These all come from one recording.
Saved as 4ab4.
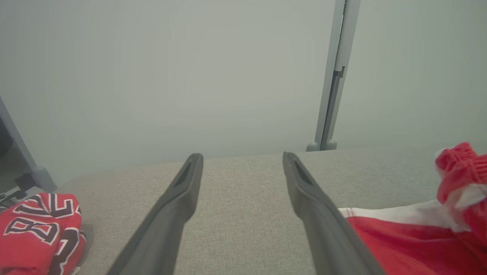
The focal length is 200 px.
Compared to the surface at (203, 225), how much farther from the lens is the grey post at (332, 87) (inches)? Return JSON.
{"answer_in": 16.2}
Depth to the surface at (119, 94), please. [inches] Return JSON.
{"answer_in": 23.1}
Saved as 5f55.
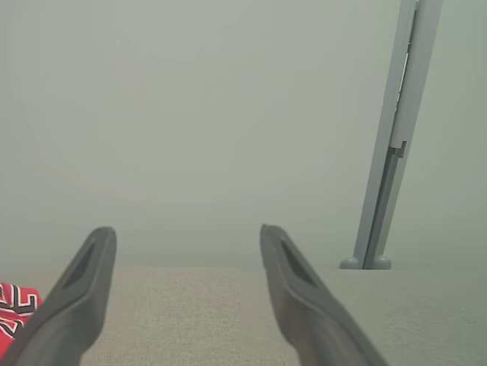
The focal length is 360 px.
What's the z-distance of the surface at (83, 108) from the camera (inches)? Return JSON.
{"answer_in": 26.3}
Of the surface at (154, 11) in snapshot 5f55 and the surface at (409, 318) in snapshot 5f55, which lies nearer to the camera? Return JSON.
{"answer": "surface at (409, 318) in snapshot 5f55"}
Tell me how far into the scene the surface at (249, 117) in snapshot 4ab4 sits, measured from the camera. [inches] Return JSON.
{"answer_in": 26.2}
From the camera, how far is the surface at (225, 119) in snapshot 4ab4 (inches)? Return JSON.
{"answer_in": 25.9}
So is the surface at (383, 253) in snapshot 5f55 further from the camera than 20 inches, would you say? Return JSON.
{"answer": true}
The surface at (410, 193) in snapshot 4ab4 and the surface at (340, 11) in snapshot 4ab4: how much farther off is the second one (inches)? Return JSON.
{"answer_in": 10.8}
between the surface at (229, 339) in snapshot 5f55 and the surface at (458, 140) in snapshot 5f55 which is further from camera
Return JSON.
{"answer": "surface at (458, 140) in snapshot 5f55"}
